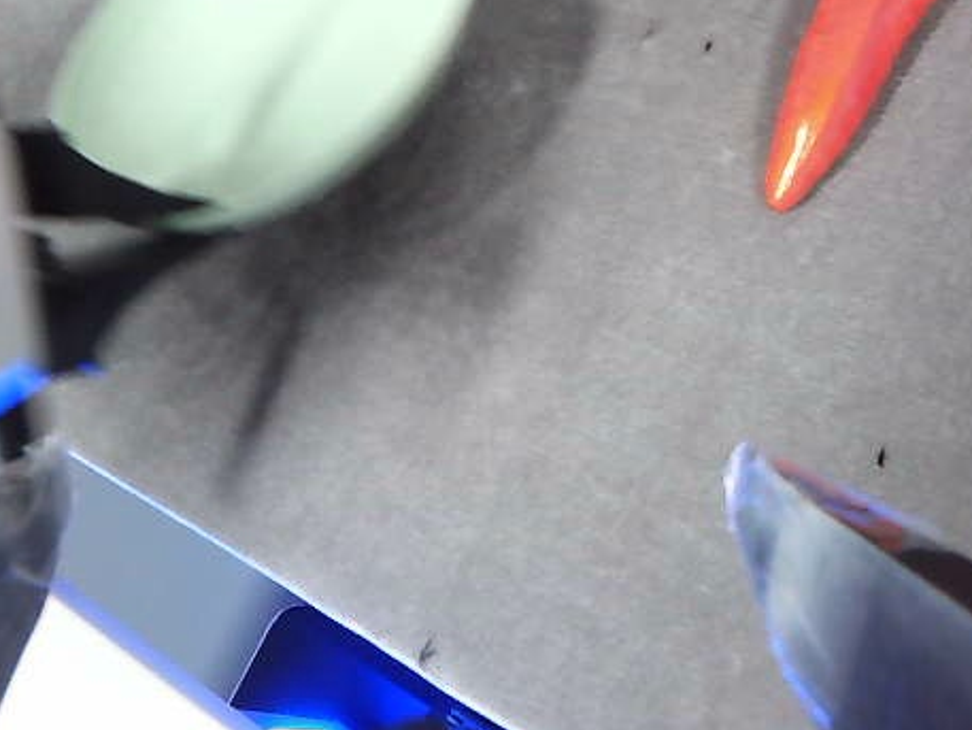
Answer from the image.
In which direction and by how much should the end effector translate sideways to align with the carrot at <870, 3>? Measure in cm.
=> 15.4 cm right
How far to the left or right of where the gripper is pointing is the plate at <275, 24>? Measure in cm.
=> 5.8 cm left
How far must you still advance to be level with the plate at <275, 24>? Measure in cm.
=> 32.3 cm
In the wrist camera, up or down from the end effector centerline, how far is the plate at <275, 24>? Measure in cm.
=> 2.7 cm up
From this vantage point, how far off is the carrot at <870, 3>? Measure in cm.
=> 31.9 cm
